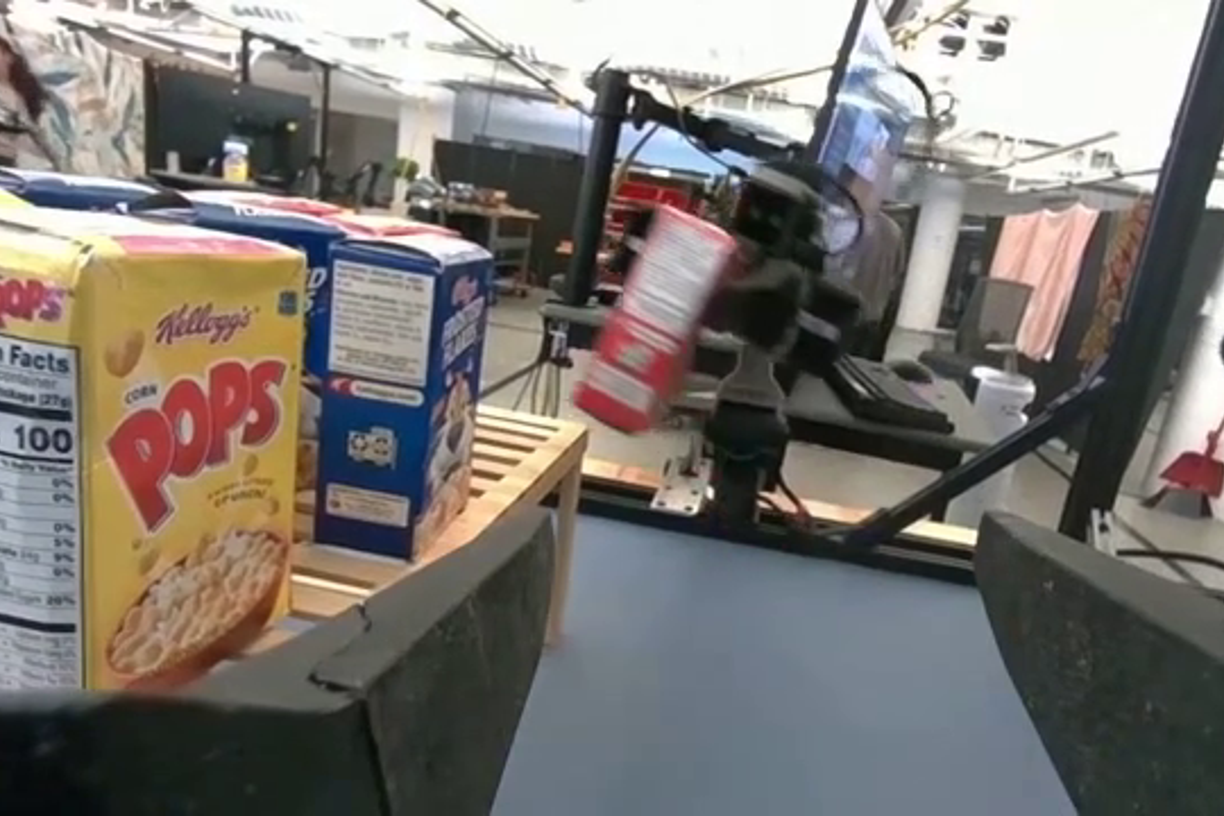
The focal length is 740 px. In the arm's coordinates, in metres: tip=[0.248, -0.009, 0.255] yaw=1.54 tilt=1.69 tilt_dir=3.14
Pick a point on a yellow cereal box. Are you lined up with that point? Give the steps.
Yellow cereal box: pixel (134, 313)
Where the gripper would land if lowered vertically: below the image
Error right in the image ≈ -0.140 m
Error up in the image ≈ 0.059 m
Image right, in the arm's axes = (cos(yaw), sin(yaw)) = (cos(1.54), sin(1.54)) = (0.031, 1.000)
Image up, in the arm's axes = (-sin(yaw), cos(yaw)) = (-1.000, 0.031)
Move = error right · image right + error up · image up = -0.140 · (0.031, 1.000) + 0.059 · (-1.000, 0.031) = (-0.063, -0.138) m
Goal = tip + move = (0.248, -0.009) + (-0.063, -0.138) = (0.185, -0.147) m
Length of the move = √((-0.063)² + (-0.138)²) = 0.152 m
Lined up (within 0.02 m)? 0.152 ≥ 0.02, so no
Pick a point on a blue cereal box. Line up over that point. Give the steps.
Blue cereal box: pixel (406, 316)
Where the gripper would land if lowered vertically: below the image
Error right in the image ≈ -0.120 m
Error up in the image ≈ 0.163 m
Image right, in the arm's axes = (cos(yaw), sin(yaw)) = (cos(1.54), sin(1.54)) = (0.031, 1.000)
Image up, in the arm's axes = (-sin(yaw), cos(yaw)) = (-1.000, 0.031)
Move = error right · image right + error up · image up = -0.120 · (0.031, 1.000) + 0.163 · (-1.000, 0.031) = (-0.167, -0.115) m
Goal = tip + move = (0.248, -0.009) + (-0.167, -0.115) = (0.081, -0.124) m
Length of the move = √((-0.167)² + (-0.115)²) = 0.203 m
Lined up before the move (within 0.02 m)? 0.203 ≥ 0.02, so no
